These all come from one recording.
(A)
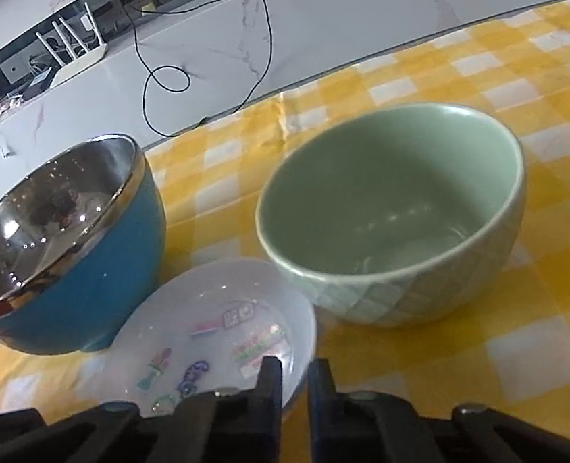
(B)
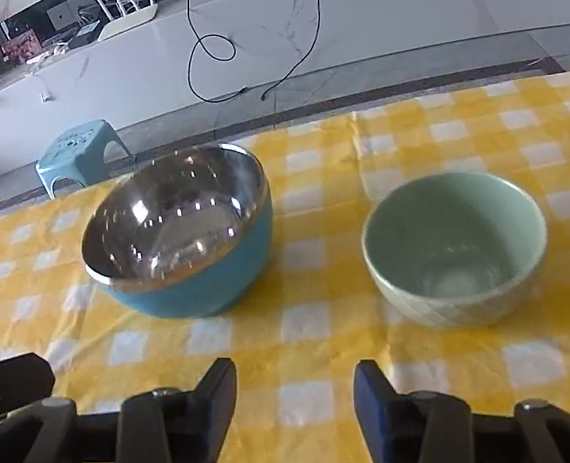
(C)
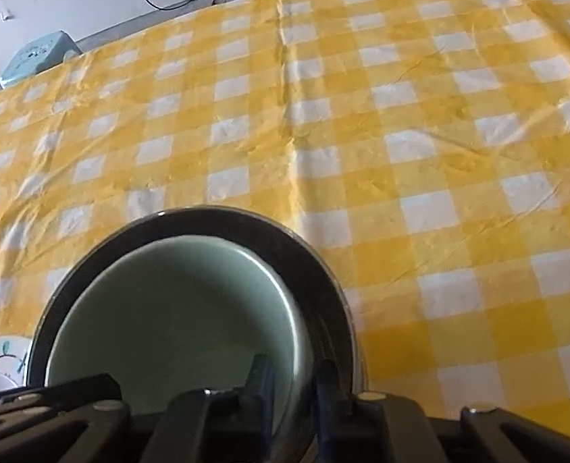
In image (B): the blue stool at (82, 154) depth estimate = 48 in
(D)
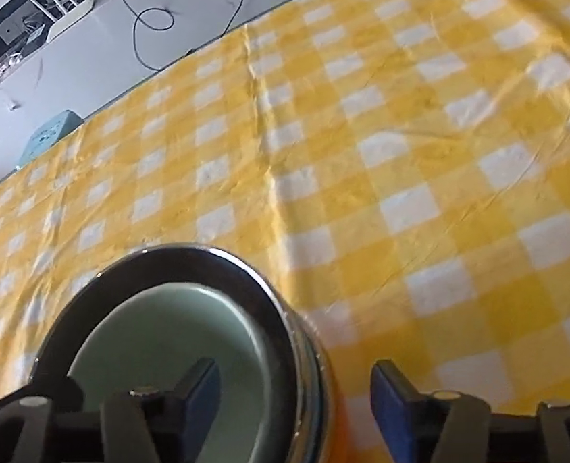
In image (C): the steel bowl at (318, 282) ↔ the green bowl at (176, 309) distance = 2 in
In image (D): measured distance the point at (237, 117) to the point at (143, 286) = 10 in
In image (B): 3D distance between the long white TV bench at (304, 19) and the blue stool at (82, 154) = 28 in
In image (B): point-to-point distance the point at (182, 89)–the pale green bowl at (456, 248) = 53 in
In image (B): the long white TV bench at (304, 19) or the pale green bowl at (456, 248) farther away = the long white TV bench
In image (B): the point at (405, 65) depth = 54 in
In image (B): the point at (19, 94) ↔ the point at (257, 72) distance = 32 in
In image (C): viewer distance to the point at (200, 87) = 17 in
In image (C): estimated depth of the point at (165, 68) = 18 in
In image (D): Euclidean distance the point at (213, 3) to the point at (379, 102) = 51 in
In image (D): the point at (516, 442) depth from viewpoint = 3 in
